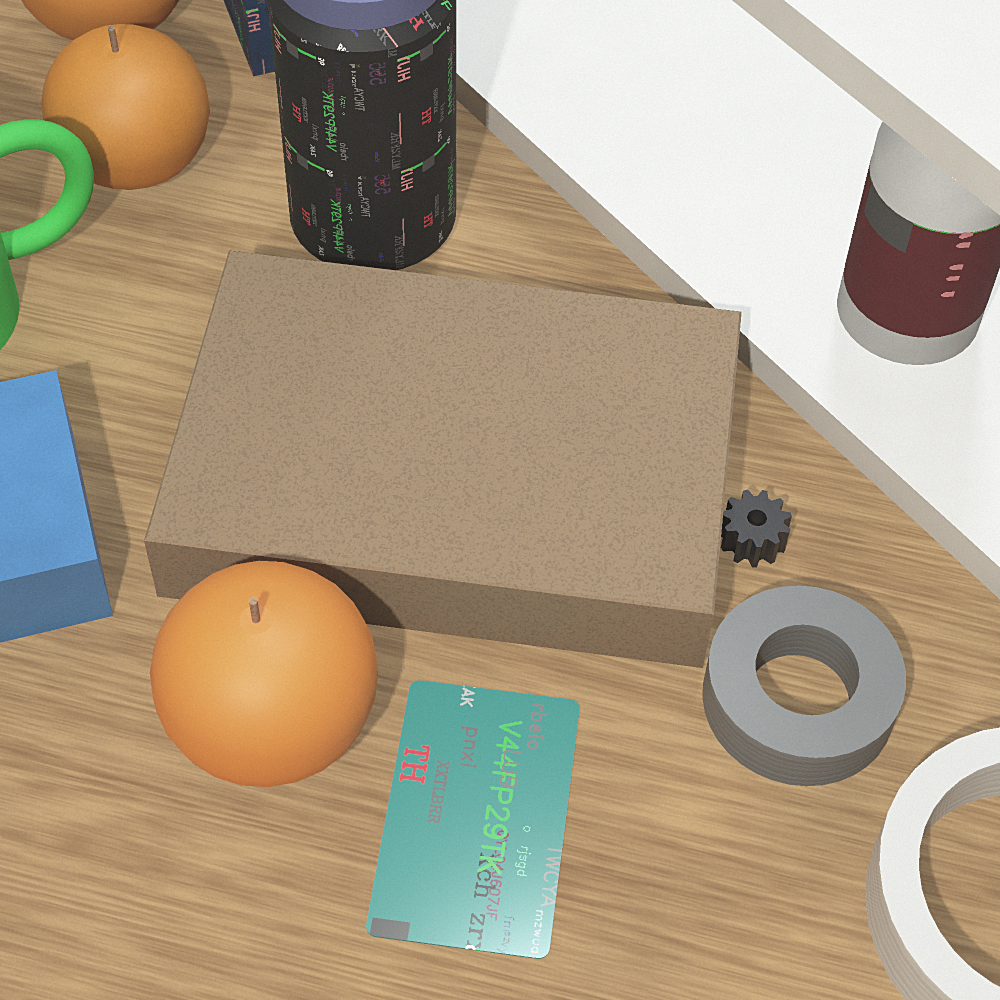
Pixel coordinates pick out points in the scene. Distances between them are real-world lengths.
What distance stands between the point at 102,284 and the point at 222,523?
0.470ft

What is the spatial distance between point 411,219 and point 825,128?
0.168 m

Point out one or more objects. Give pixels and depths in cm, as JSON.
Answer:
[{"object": "card", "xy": [475, 820], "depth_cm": 59.3}, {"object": "box", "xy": [459, 454], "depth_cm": 62.9}]

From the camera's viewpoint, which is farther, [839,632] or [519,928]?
[839,632]

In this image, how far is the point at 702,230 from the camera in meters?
0.713

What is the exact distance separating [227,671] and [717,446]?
179 mm

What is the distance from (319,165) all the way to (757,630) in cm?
21.8

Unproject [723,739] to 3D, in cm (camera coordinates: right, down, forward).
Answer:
(6.9, 7.4, 60.7)

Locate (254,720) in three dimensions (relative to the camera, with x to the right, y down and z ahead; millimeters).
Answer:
(-69, 62, 555)

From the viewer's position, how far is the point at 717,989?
565mm

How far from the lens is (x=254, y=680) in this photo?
1.817 feet

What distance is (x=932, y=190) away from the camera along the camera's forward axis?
614mm

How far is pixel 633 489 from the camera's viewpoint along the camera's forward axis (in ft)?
2.043

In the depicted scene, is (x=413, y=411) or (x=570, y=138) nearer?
(x=413, y=411)

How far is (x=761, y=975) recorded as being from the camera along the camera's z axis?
0.568 meters

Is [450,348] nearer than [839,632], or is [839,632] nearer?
[839,632]

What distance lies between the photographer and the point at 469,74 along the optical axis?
0.757m

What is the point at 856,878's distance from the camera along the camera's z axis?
0.586 metres
